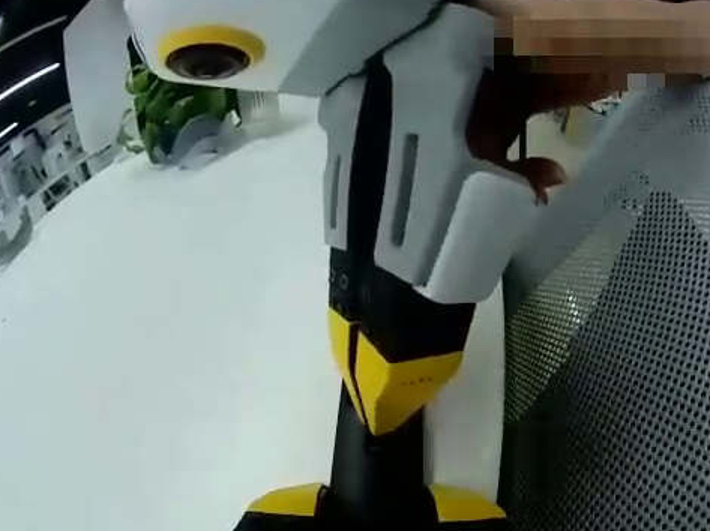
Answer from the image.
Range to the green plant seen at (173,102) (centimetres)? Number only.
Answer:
49.3
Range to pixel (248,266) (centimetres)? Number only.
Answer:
24.2
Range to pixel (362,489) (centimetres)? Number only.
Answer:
10.0
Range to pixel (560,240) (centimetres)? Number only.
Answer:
18.3
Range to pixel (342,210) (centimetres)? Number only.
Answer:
10.7
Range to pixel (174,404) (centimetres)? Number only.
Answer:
14.7
